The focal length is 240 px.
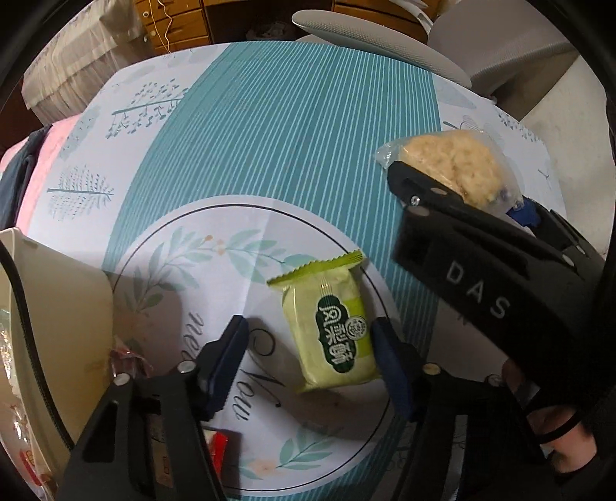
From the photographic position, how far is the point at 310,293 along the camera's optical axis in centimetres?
11.1

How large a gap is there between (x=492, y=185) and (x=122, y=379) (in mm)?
211

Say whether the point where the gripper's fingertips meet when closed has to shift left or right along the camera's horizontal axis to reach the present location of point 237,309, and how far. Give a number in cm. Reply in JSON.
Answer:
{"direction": "left", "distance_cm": 3.7}

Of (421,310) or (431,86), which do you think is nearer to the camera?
(421,310)

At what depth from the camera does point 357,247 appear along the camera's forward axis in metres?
0.133

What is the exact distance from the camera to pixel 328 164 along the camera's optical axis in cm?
14.3

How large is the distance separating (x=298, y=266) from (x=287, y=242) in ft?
0.049

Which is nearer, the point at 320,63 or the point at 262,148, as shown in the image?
the point at 262,148

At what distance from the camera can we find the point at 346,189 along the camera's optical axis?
0.140 meters

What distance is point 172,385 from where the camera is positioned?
6.4 cm

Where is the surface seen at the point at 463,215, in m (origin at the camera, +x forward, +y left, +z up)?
(0.062, -0.050, 0.014)

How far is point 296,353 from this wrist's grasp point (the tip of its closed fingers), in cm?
1.8

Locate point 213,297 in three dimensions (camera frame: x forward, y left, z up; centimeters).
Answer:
(12.5, 5.2, -2.0)

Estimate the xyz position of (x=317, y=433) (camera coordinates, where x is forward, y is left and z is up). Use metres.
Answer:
(0.111, -0.006, -0.100)

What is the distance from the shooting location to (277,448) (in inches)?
4.27

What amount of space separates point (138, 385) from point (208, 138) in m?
0.159

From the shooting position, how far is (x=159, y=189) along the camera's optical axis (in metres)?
0.138

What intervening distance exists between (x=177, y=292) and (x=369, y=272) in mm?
113

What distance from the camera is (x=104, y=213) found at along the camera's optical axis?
0.441ft

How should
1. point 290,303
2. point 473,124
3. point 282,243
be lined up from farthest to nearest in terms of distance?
point 473,124 → point 282,243 → point 290,303

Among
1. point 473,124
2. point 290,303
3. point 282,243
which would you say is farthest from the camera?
point 473,124

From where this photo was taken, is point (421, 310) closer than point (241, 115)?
Yes

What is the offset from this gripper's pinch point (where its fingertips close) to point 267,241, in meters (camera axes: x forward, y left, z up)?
(0.002, 0.022, 0.046)

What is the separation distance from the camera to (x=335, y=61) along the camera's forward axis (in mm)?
168

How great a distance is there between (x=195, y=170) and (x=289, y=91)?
100 millimetres

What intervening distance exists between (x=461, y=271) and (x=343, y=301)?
0.061m

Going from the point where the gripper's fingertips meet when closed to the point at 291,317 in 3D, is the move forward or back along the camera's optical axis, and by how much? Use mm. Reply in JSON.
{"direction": "back", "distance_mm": 19}
